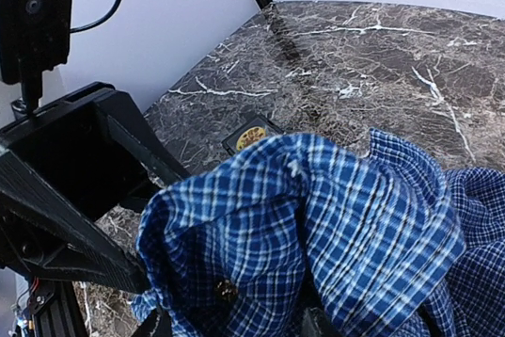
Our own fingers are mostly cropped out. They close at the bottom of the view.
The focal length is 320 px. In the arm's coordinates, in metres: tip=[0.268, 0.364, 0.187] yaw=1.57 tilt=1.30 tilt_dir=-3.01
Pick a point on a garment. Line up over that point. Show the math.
Garment: at (296, 216)
Going straight down, the gripper lands at: (256, 334)
Gap right in the picture ≈ 0.025 m
Gap up in the picture ≈ 0.030 m
Picture right, in the arm's axes = (cos(yaw), sin(yaw)) = (cos(1.57), sin(1.57)) = (0.001, 1.000)
Picture up, in the arm's axes = (-sin(yaw), cos(yaw)) = (-1.000, 0.001)
Move = gap right × picture right + gap up × picture up = 0.025 × (0.001, 1.000) + 0.030 × (-1.000, 0.001) = (-0.030, 0.025) m
Goal = tip + move = (0.268, 0.364) + (-0.030, 0.025) = (0.238, 0.389) m
Length of the move = √((-0.030)² + 0.025²) = 0.039 m
Lined up before the move (within 0.02 m)? 0.039 ≥ 0.02, so no
